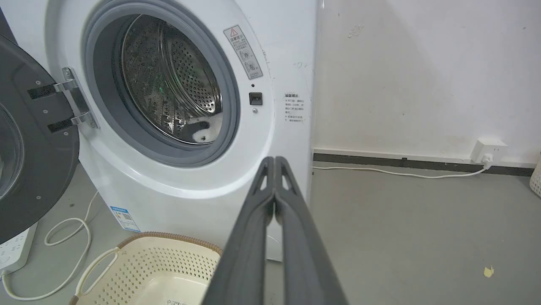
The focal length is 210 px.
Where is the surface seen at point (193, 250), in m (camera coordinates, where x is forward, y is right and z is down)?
(0.505, -0.188, 0.248)

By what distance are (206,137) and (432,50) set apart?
79.6 cm

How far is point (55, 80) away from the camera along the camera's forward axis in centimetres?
41.9

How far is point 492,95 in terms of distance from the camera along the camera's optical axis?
69.4cm

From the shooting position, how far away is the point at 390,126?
832 mm

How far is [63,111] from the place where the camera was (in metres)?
0.417

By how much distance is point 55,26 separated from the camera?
1.203 ft

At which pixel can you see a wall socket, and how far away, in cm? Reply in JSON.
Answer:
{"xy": [488, 150], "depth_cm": 75.8}

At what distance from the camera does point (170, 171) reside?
501mm

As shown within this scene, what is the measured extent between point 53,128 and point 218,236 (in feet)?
1.468

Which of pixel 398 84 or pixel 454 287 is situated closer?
pixel 454 287

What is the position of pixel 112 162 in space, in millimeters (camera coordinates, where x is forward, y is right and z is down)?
(514, -398, 29)

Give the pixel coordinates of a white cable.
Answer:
[64,237]

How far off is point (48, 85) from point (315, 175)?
86.5 cm

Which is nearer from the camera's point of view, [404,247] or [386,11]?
[404,247]

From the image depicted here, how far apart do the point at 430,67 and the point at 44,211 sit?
1.181 metres

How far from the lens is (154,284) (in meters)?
0.551

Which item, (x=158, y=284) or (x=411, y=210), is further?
(x=411, y=210)

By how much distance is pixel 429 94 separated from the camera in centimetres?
74.1
